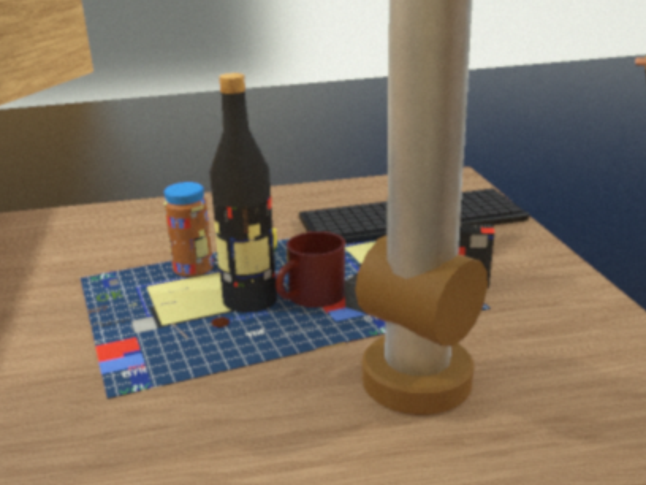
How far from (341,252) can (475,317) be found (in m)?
0.245

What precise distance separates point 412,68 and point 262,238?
1.168 ft

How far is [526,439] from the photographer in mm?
704

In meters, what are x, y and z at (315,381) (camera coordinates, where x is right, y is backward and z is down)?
(-0.008, -0.800, 0.157)

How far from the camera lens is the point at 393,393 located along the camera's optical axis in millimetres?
735

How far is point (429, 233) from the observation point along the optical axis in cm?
67.8

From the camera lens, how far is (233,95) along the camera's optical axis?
84.7 cm

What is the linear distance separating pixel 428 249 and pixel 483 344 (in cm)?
23.2

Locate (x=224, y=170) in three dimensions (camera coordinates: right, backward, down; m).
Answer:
(-0.121, -0.867, -0.088)

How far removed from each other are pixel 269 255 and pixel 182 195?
0.161 meters

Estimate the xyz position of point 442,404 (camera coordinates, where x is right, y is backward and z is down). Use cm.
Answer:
(12.4, -73.5, 16.8)

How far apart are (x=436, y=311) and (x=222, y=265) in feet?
1.136

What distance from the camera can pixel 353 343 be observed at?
872 millimetres

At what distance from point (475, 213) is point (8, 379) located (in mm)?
759

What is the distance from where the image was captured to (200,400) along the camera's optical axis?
0.770m

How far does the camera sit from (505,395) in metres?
0.771

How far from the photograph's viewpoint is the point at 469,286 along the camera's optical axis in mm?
712

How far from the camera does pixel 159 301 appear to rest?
3.195 ft
